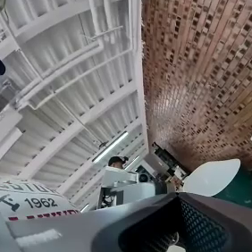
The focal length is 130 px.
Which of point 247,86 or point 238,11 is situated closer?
point 238,11

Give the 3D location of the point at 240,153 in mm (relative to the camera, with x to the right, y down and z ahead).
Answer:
(1651, 423, 1467)

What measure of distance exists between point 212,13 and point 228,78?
688 millimetres

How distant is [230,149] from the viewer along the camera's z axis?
1.654 meters

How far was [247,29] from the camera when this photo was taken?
0.637m

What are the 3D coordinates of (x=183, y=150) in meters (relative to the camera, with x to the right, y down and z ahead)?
(1.562, 0.700, 3.470)

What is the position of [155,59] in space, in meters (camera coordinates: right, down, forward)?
(0.456, -1.163, 2.188)

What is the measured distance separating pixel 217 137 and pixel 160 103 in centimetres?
157.1

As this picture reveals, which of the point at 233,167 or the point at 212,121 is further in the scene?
the point at 212,121

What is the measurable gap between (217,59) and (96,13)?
1.904m

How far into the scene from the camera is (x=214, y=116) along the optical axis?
5.272ft

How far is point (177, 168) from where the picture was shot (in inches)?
152.08

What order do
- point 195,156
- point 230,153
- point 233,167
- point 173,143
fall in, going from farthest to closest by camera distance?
point 173,143 → point 195,156 → point 230,153 → point 233,167

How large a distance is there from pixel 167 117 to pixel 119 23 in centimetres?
239.4

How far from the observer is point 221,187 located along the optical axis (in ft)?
3.469

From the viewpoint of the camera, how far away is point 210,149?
2.188 metres

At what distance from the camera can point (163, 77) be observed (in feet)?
7.533

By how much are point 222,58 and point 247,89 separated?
1.383 feet

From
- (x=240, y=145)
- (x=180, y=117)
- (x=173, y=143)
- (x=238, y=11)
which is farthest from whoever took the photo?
(x=173, y=143)

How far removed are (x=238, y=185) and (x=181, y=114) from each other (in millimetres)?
1709

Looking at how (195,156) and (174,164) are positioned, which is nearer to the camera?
(195,156)

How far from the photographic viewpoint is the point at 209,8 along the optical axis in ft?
2.756

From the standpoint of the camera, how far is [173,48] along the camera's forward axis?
5.397ft
